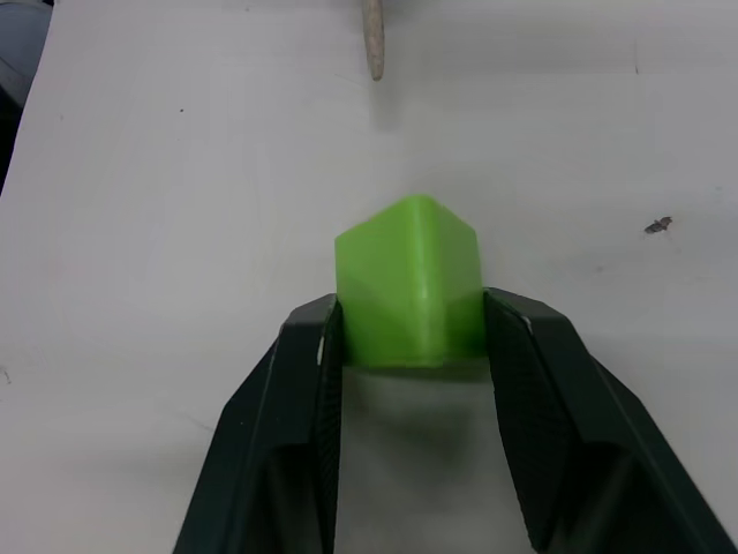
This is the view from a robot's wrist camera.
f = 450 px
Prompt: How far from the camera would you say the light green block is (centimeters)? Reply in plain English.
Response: In this image, the depth of the light green block is roughly 7.9 cm.

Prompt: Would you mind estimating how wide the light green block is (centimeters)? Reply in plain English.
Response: The estimated width of the light green block is 3.0 cm.

